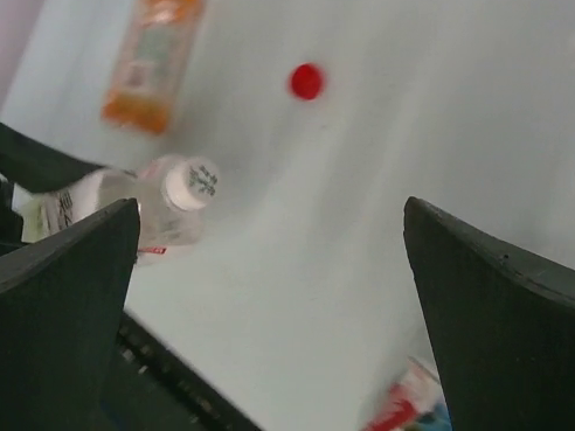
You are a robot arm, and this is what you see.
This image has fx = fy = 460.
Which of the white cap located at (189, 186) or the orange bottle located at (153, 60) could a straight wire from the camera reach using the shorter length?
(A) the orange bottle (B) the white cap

(B) the white cap

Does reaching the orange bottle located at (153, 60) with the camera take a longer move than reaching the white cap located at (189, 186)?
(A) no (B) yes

(B) yes

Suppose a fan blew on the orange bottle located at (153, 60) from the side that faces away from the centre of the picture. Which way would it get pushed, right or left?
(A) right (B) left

(A) right

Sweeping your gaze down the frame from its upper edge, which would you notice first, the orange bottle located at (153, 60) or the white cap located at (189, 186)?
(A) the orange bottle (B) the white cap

(A) the orange bottle

